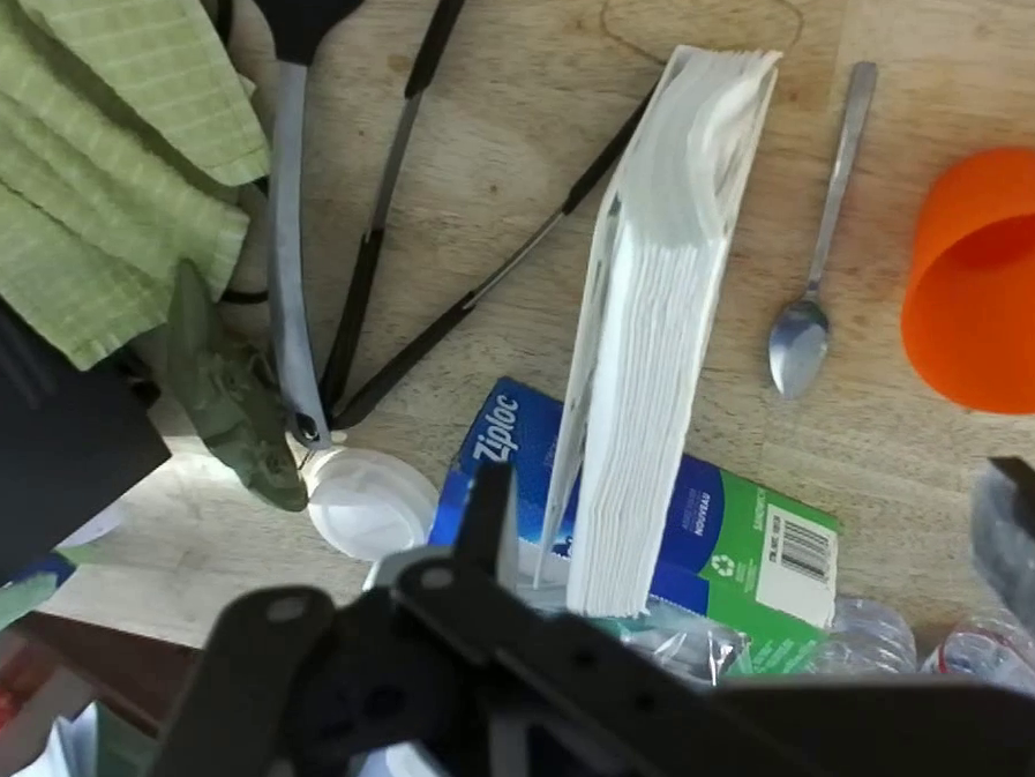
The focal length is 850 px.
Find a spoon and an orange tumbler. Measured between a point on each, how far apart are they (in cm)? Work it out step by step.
Spoon: pixel (803, 330), depth ~ 38.1 cm
Orange tumbler: pixel (1034, 301), depth ~ 32.8 cm
Offset across the image ~ 7.6 cm
Depth offset = 38.1 - 32.8 = 5.3 cm
Total distance = sqrt(offset across the image**2 + depth offset**2) = sqrt(7.6**2 + 5.3**2) = 9.3 cm
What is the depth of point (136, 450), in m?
0.507
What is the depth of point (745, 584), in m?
0.403
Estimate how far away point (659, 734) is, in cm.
7.9
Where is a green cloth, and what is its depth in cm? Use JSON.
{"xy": [50, 107], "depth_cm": 35.7}
